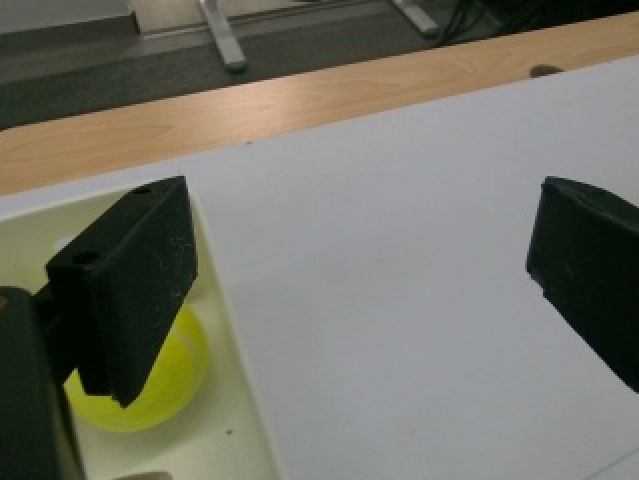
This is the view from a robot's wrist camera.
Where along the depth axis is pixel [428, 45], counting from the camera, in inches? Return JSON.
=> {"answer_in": 68.0}
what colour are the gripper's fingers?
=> black
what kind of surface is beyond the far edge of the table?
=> a dark grey floor
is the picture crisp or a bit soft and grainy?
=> it's a bit soft and grainy, though the main shapes are easy to make out.
